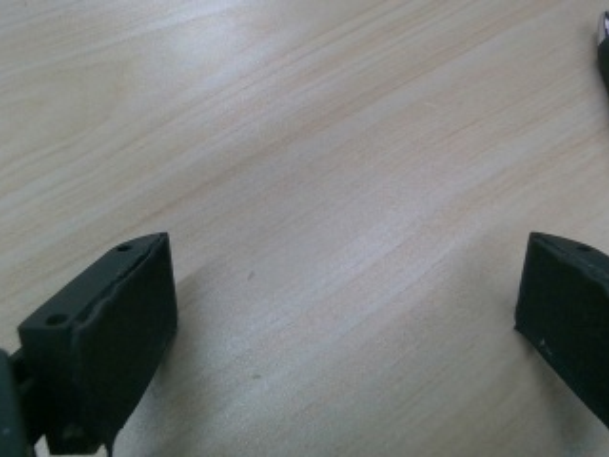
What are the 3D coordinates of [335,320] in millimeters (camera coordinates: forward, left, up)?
(103, -8, -23)

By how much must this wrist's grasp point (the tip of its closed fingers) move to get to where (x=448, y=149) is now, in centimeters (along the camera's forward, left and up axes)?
(1.4, -3.4, 3.2)

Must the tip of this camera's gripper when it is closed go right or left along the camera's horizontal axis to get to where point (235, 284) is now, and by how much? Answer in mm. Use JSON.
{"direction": "left", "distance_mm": 28}

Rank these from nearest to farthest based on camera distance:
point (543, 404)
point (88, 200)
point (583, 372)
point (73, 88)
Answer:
point (583, 372), point (543, 404), point (88, 200), point (73, 88)

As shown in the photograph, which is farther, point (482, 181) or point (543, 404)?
point (482, 181)

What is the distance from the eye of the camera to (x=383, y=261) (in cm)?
11.0

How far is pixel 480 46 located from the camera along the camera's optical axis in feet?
0.49

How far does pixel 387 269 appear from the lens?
0.359ft

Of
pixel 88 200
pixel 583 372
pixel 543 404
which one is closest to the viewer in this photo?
pixel 583 372

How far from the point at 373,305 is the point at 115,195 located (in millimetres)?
80

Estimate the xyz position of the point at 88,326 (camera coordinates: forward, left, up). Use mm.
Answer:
(60, 32, -14)

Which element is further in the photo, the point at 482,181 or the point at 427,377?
the point at 482,181

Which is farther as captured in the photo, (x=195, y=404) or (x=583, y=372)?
(x=195, y=404)

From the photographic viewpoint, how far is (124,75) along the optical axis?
143 millimetres

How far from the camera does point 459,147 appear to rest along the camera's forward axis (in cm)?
12.8

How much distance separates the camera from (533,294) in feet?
0.28

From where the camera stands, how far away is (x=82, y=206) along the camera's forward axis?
11.8 cm

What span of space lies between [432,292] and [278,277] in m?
0.04

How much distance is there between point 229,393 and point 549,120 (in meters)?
0.13

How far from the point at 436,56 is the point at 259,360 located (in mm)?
120

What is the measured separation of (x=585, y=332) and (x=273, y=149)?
0.301 feet

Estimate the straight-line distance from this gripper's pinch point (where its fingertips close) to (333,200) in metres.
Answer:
0.02

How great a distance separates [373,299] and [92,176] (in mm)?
90

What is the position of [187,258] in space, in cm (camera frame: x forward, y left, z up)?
(11.1, 3.1, -0.8)

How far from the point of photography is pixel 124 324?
70mm

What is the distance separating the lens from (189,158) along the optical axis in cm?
12.6

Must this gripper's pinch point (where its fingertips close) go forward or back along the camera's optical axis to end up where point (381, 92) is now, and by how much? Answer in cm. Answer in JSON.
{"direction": "forward", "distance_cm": 2.5}
